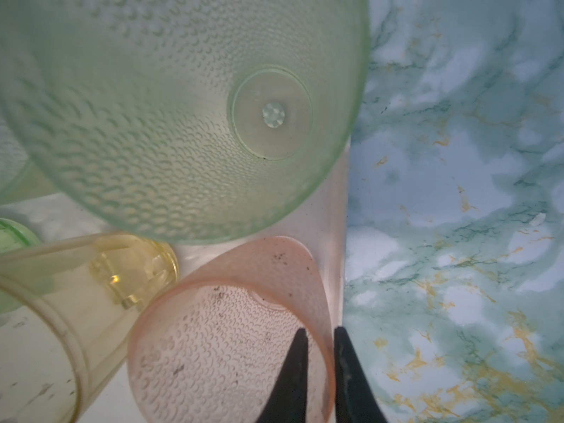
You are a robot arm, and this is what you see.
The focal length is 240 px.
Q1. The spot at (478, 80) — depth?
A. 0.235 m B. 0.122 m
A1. B

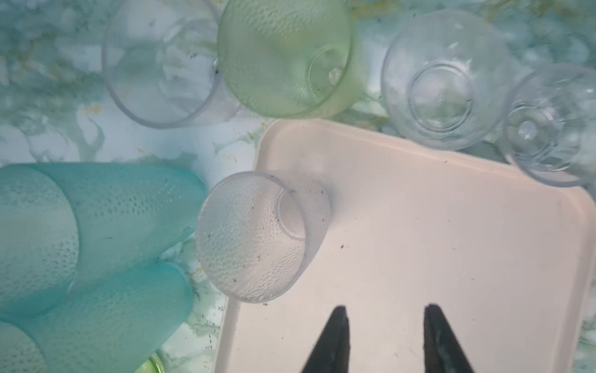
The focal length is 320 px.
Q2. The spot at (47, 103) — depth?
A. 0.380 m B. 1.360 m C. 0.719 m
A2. A

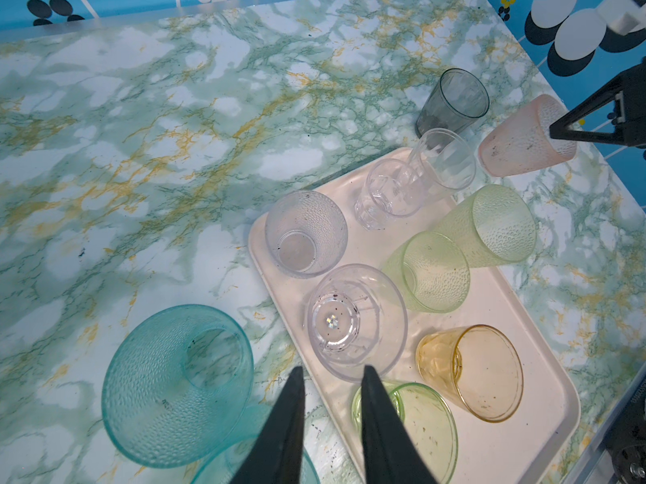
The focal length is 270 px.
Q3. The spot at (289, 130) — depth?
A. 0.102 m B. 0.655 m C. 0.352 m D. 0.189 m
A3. C

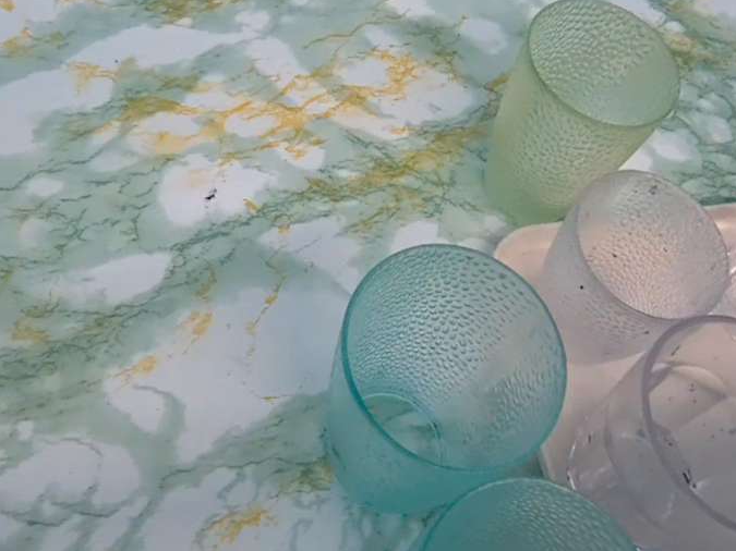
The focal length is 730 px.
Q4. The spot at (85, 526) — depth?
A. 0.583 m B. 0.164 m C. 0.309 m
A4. C

